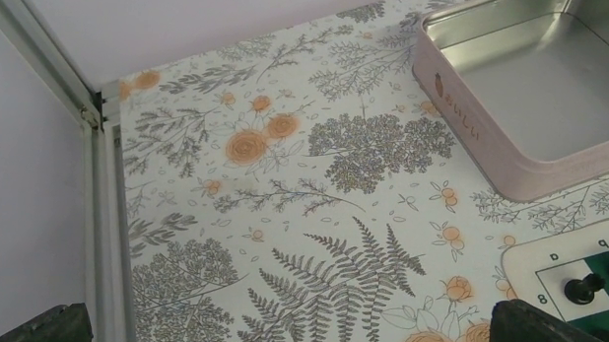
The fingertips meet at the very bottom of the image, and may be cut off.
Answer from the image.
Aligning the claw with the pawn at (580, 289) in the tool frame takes 20 cm to the right and 12 cm down.
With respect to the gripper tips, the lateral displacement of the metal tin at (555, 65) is 26 cm to the right.
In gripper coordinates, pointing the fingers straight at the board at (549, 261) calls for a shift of 20 cm to the right and 12 cm down.
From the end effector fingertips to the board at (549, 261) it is 30 cm.
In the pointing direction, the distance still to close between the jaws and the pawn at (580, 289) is 16 cm.
